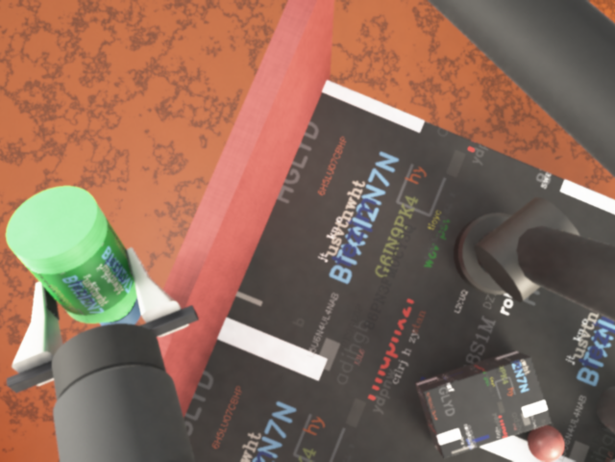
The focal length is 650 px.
Query: Which is at less depth: the bottle at (75, 255) or the box at (482, 402)?
Result: The bottle, by the look of it.
Query: So how far away from us is the point at (89, 187) in this picture? Measure in mm.
Result: Maybe 1719 millimeters.
Query: Tell me how far into the scene the ball at (545, 443) sits, measured from the camera. Measure in mm.
Result: Estimated at 707 millimeters.
